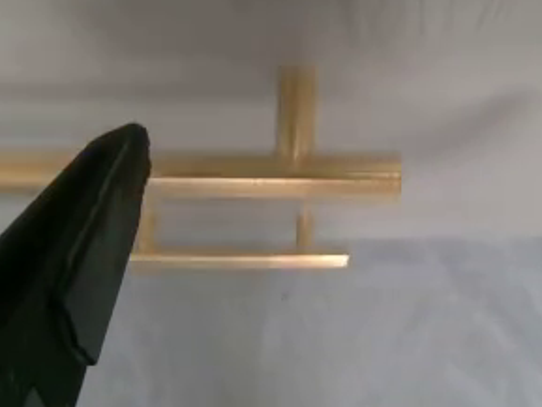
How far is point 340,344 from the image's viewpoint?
1.862 feet

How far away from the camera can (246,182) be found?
191 mm

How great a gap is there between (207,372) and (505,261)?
29.5cm

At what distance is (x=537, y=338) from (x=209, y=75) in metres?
0.489

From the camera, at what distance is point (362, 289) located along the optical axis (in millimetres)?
573

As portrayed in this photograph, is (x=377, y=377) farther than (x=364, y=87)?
Yes

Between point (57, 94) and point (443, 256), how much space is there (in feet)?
1.443

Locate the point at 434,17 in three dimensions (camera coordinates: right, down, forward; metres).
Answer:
(0.044, -0.050, 0.160)

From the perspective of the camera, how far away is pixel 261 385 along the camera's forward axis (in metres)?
0.565

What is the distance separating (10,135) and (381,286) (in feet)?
1.297

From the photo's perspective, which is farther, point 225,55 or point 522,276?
point 522,276

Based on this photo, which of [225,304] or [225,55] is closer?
[225,55]

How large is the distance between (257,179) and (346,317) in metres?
0.404

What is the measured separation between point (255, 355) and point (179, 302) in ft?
0.275

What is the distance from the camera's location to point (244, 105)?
22.1cm

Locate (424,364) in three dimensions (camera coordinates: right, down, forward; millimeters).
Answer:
(143, 149, 566)

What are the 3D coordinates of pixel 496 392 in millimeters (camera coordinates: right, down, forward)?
(210, 177, 564)

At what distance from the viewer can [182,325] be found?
571 millimetres

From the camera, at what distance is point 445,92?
20.9 centimetres

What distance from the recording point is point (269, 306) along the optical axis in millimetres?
572

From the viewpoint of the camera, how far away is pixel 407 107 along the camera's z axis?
222 millimetres
